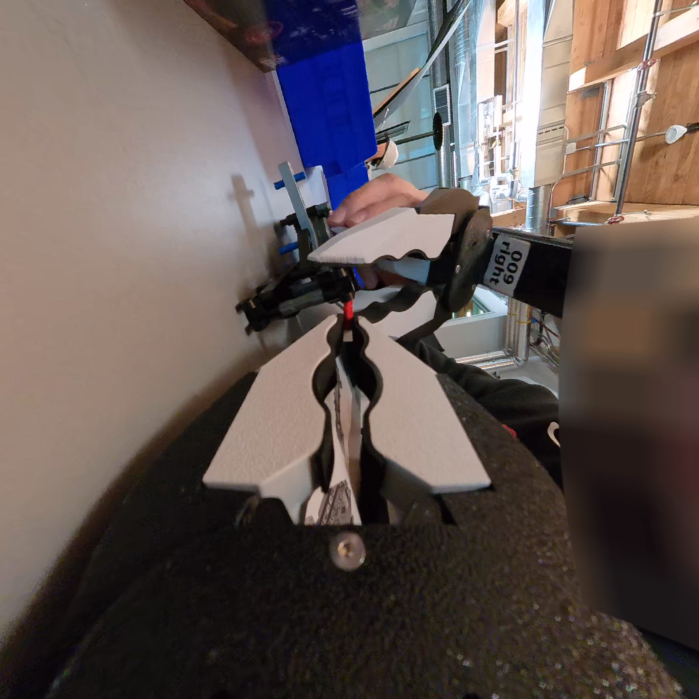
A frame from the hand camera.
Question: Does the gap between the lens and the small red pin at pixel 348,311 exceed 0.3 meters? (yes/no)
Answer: no

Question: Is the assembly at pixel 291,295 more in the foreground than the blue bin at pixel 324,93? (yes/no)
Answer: yes

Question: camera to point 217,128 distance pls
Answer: That's 16.4 centimeters.

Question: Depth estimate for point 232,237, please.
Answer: That's 15.5 centimeters.

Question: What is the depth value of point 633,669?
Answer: Estimated at 4.1 centimeters.

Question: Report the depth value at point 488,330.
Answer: Looks like 413.8 centimeters.

